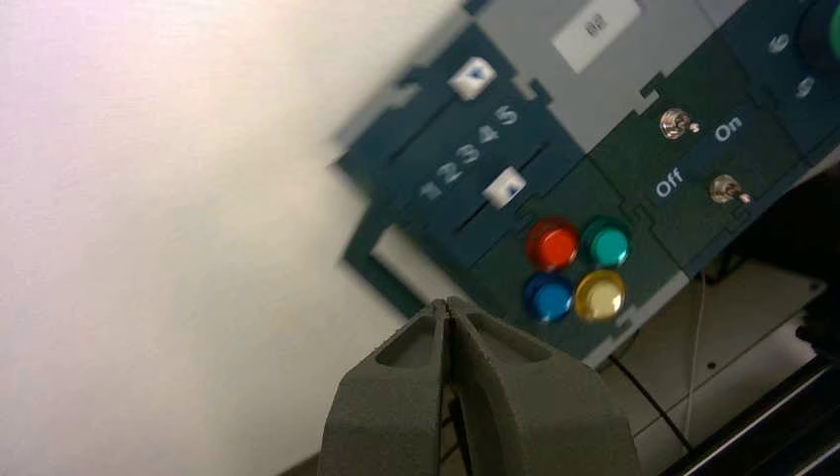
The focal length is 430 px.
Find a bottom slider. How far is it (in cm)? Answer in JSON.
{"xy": [503, 184], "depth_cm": 24.6}
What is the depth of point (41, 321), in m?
0.328
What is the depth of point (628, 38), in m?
0.239
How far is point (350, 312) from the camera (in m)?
0.352
